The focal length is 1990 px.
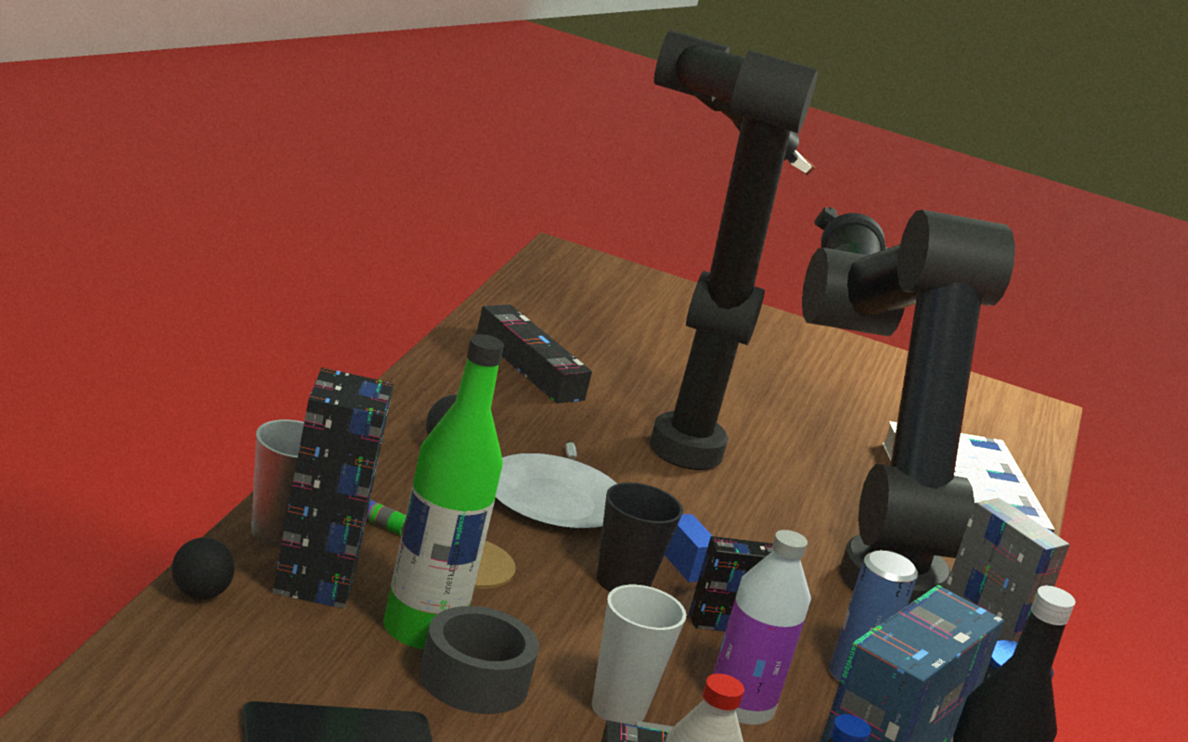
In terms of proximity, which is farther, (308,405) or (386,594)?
(386,594)

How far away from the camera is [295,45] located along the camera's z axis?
5846 mm

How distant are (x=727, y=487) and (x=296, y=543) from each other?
0.61 meters

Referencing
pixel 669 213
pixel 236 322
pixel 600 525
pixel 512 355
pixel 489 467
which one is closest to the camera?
pixel 489 467

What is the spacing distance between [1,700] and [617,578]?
1.18 m

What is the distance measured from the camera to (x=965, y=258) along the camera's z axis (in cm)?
207.6

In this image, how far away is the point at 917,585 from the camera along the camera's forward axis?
2097 millimetres

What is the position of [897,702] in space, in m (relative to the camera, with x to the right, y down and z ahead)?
(0.249, 0.272, 1.630)

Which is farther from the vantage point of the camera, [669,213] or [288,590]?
[669,213]

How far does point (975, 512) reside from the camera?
1.99 metres

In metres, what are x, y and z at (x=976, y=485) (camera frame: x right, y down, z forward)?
(0.455, 0.136, 2.365)

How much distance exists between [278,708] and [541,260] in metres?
1.20

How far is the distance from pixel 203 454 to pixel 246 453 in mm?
80

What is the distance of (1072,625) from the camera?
3684 mm

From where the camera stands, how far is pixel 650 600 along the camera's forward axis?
1813mm

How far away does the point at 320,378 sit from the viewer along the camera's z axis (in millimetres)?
1825

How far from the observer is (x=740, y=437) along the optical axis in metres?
2.41
